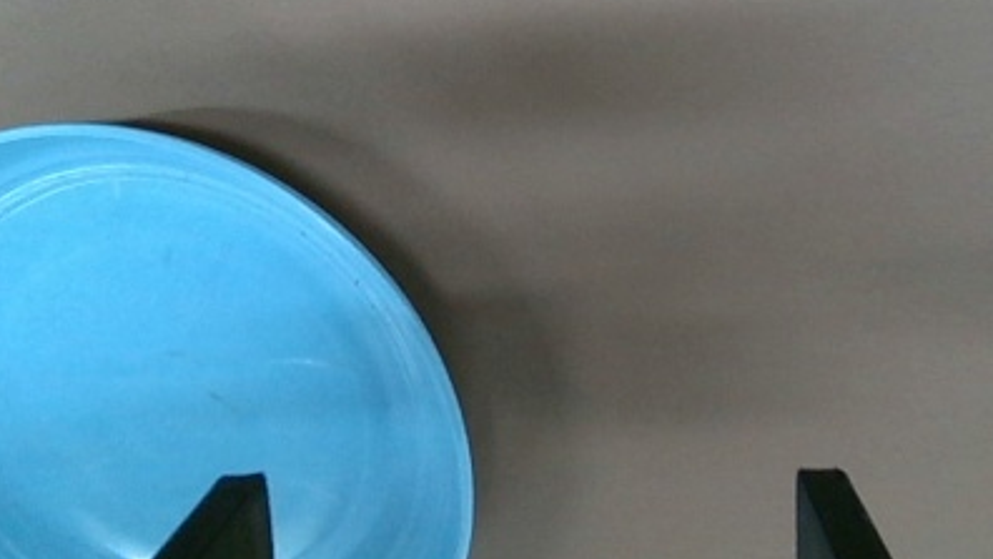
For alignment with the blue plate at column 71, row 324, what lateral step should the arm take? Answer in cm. left 14.3 cm
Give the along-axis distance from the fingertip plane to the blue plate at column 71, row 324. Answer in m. about 0.121 m
